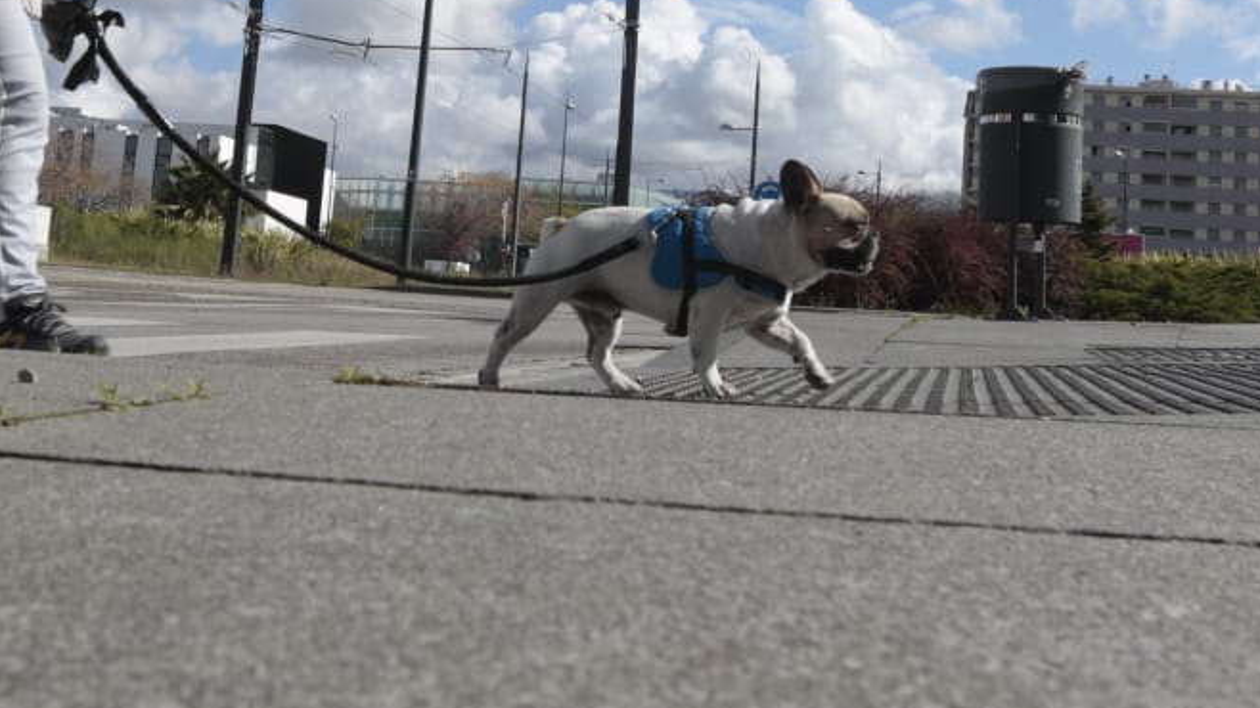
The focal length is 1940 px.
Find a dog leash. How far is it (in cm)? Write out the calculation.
Pixel: (307, 230)
Opposite edges: (64, 77), (682, 333)
Size in pixels = √((682 − 64)² + (333 − 77)²) = 669 px
Actual size ≈ 139.5 cm
Distance from the camera = focal length × actual size ÷ size in pixels = 1940 × 139.5 ÷ 669 = 404.5 cm
